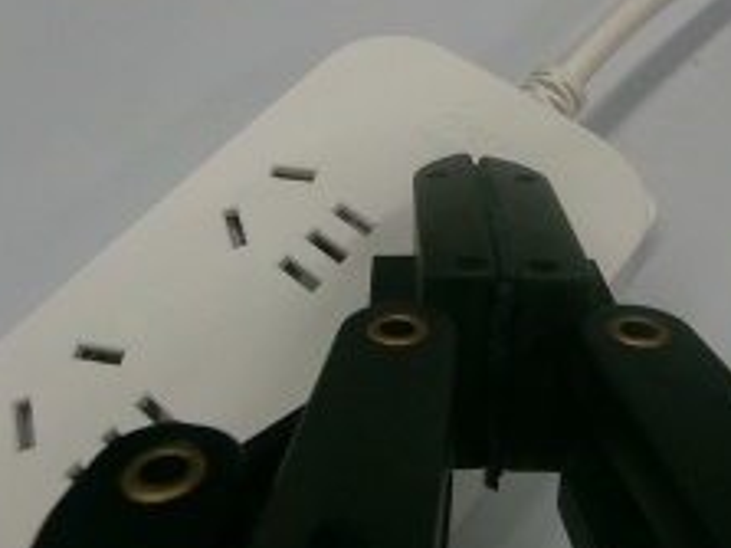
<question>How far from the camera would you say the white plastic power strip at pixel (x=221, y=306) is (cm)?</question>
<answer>about 11.3 centimeters</answer>
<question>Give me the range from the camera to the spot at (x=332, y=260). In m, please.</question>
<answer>about 0.115 meters</answer>
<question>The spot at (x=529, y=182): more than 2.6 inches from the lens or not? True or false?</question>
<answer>true</answer>
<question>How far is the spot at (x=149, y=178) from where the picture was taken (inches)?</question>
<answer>about 6.6 inches</answer>
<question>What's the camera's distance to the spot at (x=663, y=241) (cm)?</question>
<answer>about 14.8 centimeters</answer>
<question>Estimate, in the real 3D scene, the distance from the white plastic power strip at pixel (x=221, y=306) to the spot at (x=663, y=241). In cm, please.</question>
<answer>about 9.4 centimeters</answer>
